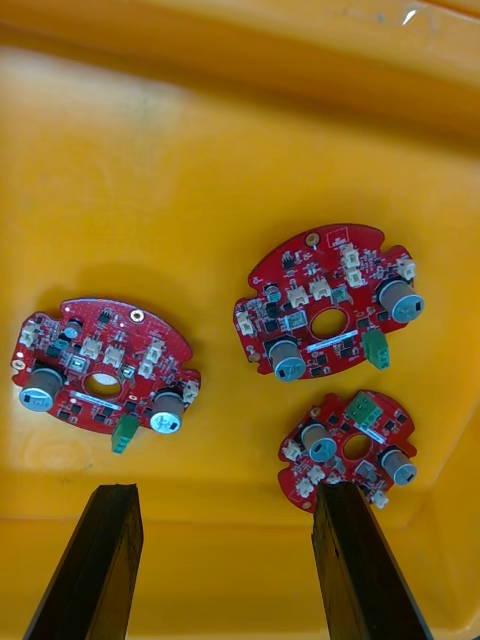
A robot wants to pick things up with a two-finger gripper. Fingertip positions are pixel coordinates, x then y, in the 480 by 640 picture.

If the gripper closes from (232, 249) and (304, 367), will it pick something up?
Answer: Yes

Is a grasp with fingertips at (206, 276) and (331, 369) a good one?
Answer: Yes

